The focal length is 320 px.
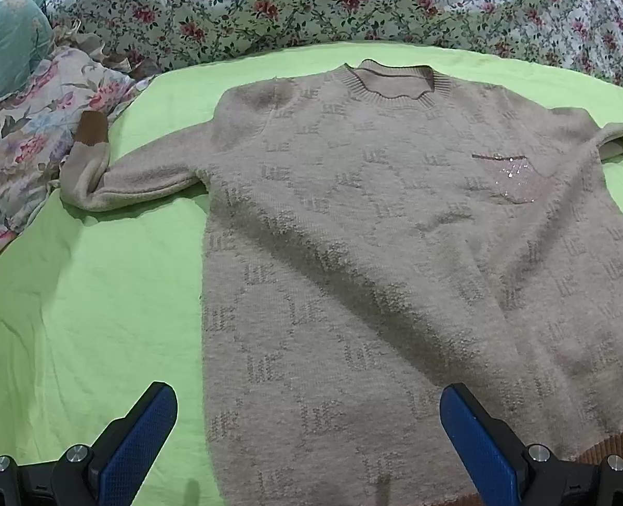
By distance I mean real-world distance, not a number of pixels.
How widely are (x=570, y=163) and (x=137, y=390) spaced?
0.500m

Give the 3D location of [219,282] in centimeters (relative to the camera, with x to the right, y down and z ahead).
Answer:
(-7.6, 2.3, 25.8)

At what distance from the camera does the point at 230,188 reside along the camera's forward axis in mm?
286

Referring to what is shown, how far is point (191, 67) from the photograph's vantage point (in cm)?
54.4

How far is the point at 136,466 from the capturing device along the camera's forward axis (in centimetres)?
6.8

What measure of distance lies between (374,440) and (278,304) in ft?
0.395

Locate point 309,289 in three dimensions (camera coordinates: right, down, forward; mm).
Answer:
(-2, 28, 246)

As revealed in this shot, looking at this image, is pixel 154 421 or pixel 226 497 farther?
pixel 226 497

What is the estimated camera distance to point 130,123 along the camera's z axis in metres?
0.467

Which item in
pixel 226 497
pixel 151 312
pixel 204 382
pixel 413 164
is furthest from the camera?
pixel 413 164

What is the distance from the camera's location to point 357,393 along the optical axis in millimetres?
191

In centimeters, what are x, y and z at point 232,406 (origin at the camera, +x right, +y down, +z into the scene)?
(-5.3, 10.1, 19.2)

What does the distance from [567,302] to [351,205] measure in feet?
0.717

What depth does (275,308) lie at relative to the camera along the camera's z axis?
9.38 inches

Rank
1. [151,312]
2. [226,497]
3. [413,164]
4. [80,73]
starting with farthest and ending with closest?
[80,73] > [413,164] > [151,312] > [226,497]

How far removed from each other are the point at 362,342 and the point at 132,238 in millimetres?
260

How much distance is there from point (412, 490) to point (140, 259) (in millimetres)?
305

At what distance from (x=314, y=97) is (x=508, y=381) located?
1.333ft

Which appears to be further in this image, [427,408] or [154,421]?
[427,408]

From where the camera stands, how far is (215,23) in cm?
47.4

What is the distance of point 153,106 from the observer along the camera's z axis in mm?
482

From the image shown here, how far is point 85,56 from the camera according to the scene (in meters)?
0.399

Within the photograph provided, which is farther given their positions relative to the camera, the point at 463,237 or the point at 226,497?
the point at 463,237
